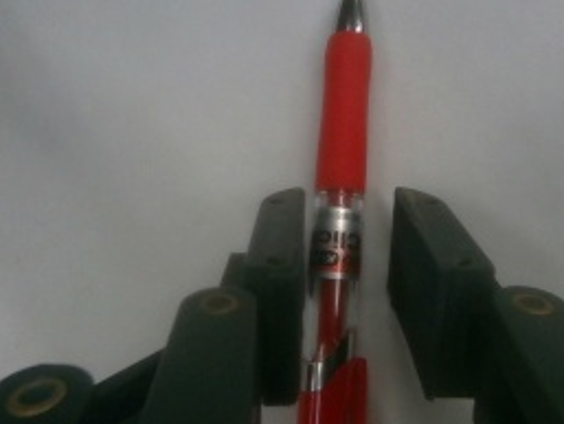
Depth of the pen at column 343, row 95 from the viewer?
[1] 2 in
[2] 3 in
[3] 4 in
3

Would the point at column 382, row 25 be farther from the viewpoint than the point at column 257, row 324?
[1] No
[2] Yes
2

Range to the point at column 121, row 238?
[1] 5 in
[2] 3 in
1

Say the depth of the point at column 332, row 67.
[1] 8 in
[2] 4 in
2

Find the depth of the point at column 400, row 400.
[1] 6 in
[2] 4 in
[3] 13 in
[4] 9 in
2

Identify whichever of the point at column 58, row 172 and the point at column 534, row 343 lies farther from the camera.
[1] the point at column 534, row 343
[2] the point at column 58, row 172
2

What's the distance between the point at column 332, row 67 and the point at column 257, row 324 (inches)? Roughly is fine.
3 in

